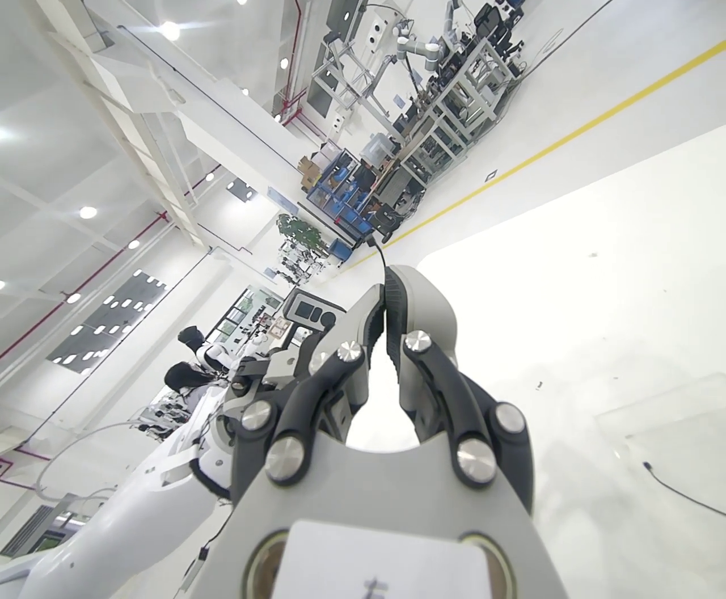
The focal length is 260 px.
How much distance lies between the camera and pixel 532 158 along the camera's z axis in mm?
2226

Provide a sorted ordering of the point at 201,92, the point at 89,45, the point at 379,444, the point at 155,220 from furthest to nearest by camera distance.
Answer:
the point at 155,220
the point at 201,92
the point at 89,45
the point at 379,444

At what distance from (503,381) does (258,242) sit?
277.11 inches

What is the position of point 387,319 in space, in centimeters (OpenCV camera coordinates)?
(0.1, 1.8, 12.1)

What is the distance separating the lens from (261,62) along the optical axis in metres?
4.996

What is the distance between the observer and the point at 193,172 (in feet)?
17.875

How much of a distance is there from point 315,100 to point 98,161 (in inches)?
167.76

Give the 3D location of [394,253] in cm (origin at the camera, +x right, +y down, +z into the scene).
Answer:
(14.3, -39.6, 374.1)

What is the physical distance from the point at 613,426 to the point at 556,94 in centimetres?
346.2

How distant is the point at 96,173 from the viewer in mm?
4094

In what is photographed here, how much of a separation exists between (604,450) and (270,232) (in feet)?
23.239

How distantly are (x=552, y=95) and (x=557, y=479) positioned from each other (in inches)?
140.79

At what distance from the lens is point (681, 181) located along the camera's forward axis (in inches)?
12.82

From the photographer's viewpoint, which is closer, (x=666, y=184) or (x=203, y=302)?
(x=666, y=184)

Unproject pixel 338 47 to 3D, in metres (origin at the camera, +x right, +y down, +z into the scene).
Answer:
(-0.744, -3.733, 4.055)

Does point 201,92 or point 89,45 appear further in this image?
point 201,92

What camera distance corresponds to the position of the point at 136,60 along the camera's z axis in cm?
290.6

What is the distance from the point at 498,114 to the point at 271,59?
4.654 m

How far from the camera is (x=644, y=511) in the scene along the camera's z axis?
19.5 centimetres

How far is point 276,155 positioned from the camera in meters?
4.150

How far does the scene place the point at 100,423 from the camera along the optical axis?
4922mm

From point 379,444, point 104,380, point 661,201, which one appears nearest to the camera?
point 661,201

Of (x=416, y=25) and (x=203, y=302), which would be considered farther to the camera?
(x=203, y=302)
